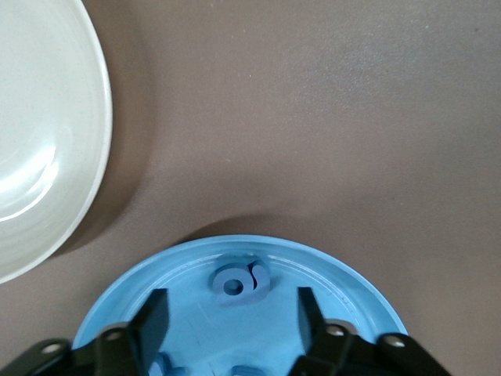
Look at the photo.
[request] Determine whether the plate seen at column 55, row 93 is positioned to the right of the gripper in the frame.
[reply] No
